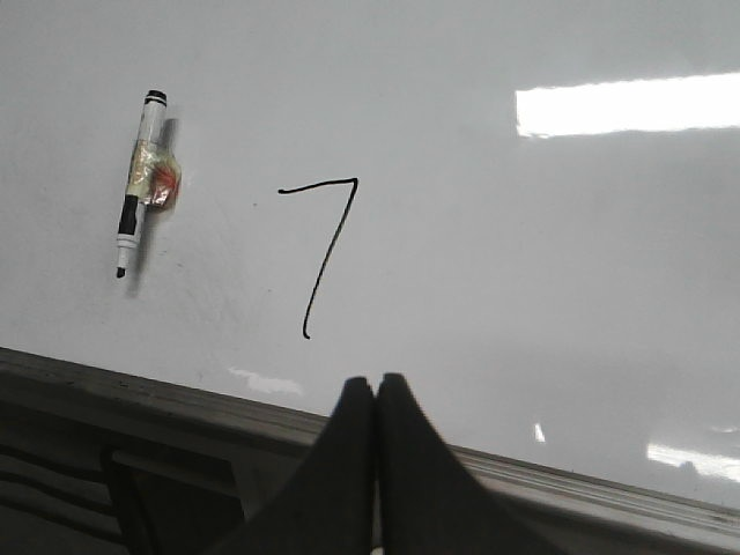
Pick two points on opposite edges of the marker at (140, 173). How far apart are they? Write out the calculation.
Physical size ≈ 13.9 cm
Edges: (120, 278), (157, 91)
Apparent size = √((157 - 120)² + (278 - 91)²) = 191 px
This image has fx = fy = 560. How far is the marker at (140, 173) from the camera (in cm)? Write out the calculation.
Distance = focal length · physical size / apparent size = 560 · 13.9 / 191 = 40.8 cm
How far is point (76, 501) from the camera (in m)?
0.570
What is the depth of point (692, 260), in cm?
28.3
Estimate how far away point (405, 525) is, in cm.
6.6
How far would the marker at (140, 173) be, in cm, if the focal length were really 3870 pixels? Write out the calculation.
Distance = focal length · physical size / apparent size = 3870 · 13.9 / 191 = 281.6 cm
